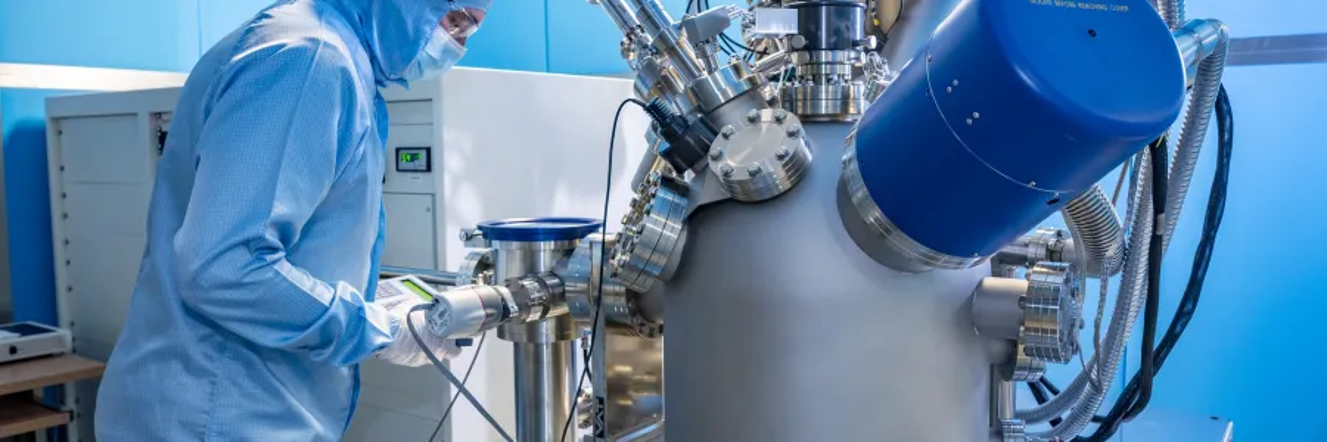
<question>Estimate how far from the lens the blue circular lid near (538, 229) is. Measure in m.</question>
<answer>Approx. 2.12 m.</answer>
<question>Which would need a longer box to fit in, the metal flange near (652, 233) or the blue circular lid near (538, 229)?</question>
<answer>The blue circular lid.</answer>
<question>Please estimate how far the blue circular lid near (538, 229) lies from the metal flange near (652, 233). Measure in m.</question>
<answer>Approx. 0.37 m.</answer>
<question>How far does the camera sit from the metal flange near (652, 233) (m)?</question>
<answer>Approx. 1.79 m.</answer>
